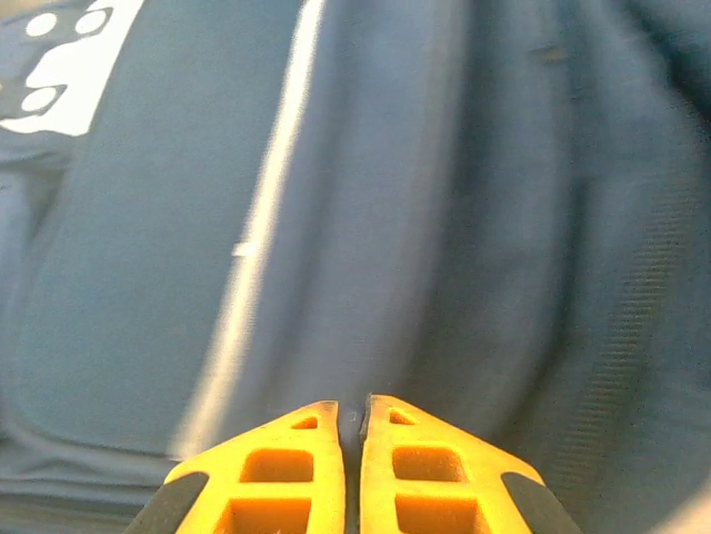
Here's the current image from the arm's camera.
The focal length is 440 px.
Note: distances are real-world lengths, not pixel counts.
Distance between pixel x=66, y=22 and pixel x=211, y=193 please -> My estimate is 170 mm.
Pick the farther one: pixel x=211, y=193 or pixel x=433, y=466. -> Pixel x=211, y=193 is deeper.
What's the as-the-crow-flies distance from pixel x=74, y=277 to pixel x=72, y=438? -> I'd say 61 mm.
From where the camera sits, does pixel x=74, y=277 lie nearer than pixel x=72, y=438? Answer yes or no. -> No.
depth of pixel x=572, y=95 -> Somewhere near 145 mm.
